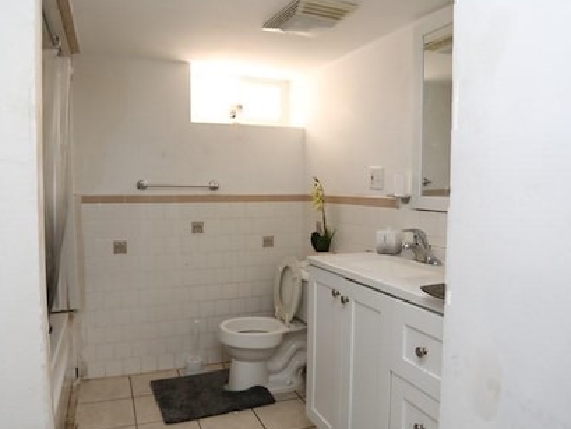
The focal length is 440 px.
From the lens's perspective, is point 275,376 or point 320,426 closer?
point 320,426

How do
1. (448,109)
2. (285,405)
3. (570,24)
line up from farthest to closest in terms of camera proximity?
(285,405) > (448,109) > (570,24)

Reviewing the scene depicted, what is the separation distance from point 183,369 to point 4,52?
2.63 m

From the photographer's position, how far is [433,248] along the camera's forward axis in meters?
2.11

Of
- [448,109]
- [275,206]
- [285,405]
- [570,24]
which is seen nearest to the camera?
[570,24]

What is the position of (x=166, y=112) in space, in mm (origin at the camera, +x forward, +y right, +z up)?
(2961, -816, 696)

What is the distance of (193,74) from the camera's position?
3.19 metres

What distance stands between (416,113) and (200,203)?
5.16 feet

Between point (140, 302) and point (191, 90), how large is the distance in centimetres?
155

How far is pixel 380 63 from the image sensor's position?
2468 millimetres

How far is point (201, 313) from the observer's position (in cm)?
311

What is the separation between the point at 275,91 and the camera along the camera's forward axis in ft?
11.4

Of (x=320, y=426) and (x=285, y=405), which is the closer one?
(x=320, y=426)

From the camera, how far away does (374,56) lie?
2514 millimetres

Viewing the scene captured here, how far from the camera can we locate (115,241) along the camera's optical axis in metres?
2.86

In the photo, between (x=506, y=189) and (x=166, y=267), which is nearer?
(x=506, y=189)

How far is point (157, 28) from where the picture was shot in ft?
7.50

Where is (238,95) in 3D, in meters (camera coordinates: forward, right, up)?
(3.31, -0.37, 0.90)

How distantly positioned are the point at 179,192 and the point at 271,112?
1.01 m

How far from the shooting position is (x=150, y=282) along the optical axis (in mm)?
2965

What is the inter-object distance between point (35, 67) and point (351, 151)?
213 centimetres

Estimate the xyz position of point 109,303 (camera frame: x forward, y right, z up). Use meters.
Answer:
(2.86, -1.18, -0.60)

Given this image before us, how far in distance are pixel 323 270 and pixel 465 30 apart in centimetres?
137
